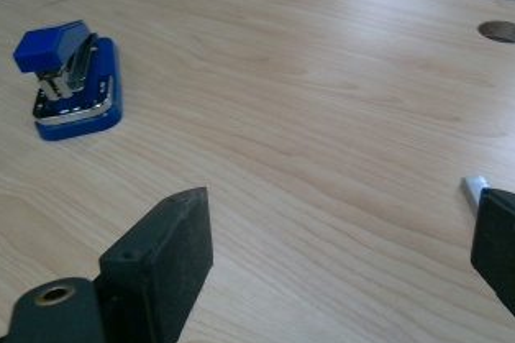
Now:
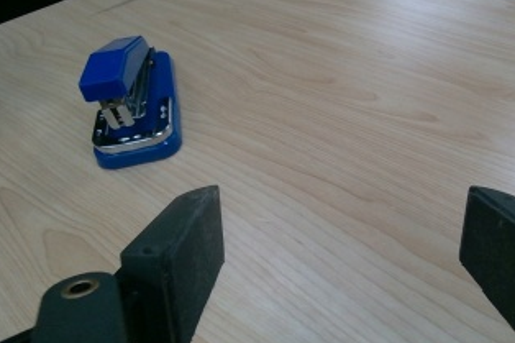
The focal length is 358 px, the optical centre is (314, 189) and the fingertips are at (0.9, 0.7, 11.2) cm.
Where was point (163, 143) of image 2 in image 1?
[102, 115]
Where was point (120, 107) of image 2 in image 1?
[56, 79]
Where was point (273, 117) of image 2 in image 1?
[210, 91]
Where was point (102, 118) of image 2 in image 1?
[42, 95]
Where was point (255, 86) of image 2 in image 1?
[194, 65]
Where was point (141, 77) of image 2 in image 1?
[82, 57]
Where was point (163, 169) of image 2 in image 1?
[103, 139]
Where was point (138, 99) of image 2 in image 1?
[77, 75]
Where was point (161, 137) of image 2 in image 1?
[100, 109]
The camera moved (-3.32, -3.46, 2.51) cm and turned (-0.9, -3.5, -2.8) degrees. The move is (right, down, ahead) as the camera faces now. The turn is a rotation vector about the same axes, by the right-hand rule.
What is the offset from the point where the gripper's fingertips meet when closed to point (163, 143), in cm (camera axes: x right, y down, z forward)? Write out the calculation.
Same point in image 1: (102, 115)
Lens distortion: small
With the camera's turn undone = (102, 115) rotated by (0.9, 3.5, 2.8) degrees = (134, 102)
Parallax in y = 102 - 143 = -41 px
Pixels from centre = 102 - 189 = -87 px
Depth = (focal length × move down - pixels from centre × move ahead) / parallax = (358 × (-3.46) - (-87) × 2.51) / (-41) = (-1238.68 - (-218.37)) / (-41) = -1020.31 / (-41) = 24.9 cm
Right of the camera = (x - centre x) × depth / focal length = (163 - 314) × 24.9 / 358 = -10.5 cm
Down from the camera = (y - centre y) × depth / focal length = (143 - 189) × 24.9 / 358 = -3.2 cm
From the fingertips = (right, down, depth) - fingertips = (-10.5, -3.2, 24.9) - (0.9, 0.7, 11.2) = (-11.4, -3.9, 13.7) cm
Is that point where the fingertips would close? no
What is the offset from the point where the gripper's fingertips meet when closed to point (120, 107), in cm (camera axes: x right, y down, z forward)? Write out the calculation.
Same point in image 1: (56, 79)
Lens distortion: small
With the camera's turn undone = (56, 79) rotated by (0.9, 3.5, 2.8) degrees = (92, 66)
Parallax in y = 66 - 107 = -41 px
Pixels from centre = 66 - 189 = -123 px
Depth = (focal length × move down - pixels from centre × move ahead) / parallax = (358 × (-3.46) - (-123) × 2.51) / (-41) = (-1238.68 - (-308.73)) / (-41) = -929.95 / (-41) = 22.7 cm
Right of the camera = (x - centre x) × depth / focal length = (120 - 314) × 22.7 / 358 = -12.3 cm
Down from the camera = (y - centre y) × depth / focal length = (107 - 189) × 22.7 / 358 = -5.2 cm
From the fingertips = (right, down, depth) - fingertips = (-12.3, -5.2, 22.7) - (0.9, 0.7, 11.2) = (-13.2, -5.9, 11.5) cm
Is that point where the fingertips would close? no
